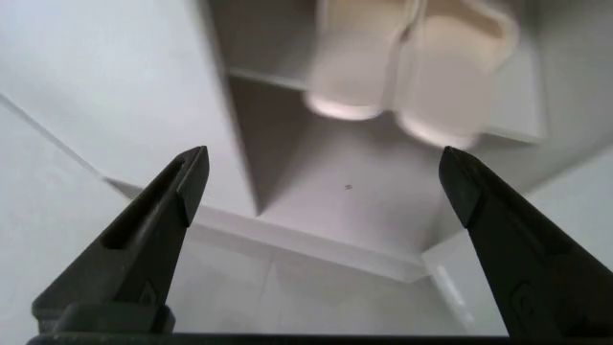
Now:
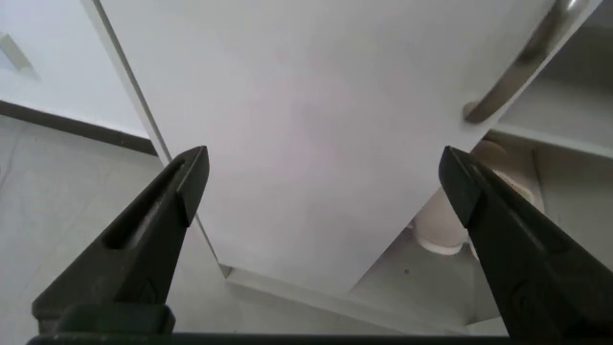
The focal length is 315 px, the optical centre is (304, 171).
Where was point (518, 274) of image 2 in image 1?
on the gripper
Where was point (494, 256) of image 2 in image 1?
on the gripper
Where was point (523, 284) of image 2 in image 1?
on the gripper
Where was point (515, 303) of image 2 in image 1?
on the gripper
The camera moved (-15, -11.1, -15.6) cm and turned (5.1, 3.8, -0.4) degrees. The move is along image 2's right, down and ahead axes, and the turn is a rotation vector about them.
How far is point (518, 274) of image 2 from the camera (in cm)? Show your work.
In image 1: it moves with the camera, so can't triangulate
Depth ≈ 8.2 cm
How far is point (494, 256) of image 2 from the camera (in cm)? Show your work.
In image 1: it moves with the camera, so can't triangulate
Depth ≈ 9.3 cm
